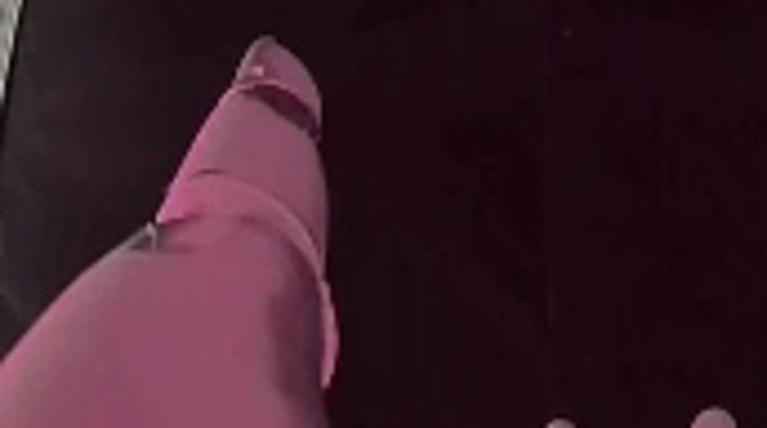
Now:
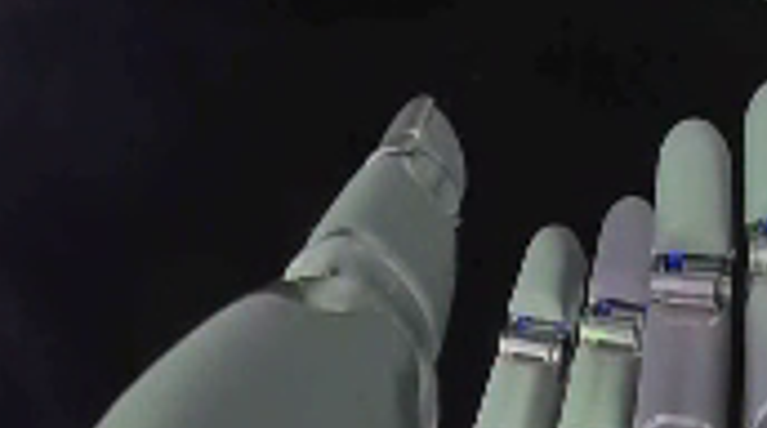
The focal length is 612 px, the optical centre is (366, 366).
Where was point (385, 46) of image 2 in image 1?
[453, 42]
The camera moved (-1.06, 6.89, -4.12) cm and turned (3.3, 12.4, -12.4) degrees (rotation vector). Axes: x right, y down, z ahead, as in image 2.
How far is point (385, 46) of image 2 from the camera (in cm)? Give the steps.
Same point in image 1: (453, 42)
Lens distortion: too large to triangulate
Depth ≈ 64.2 cm
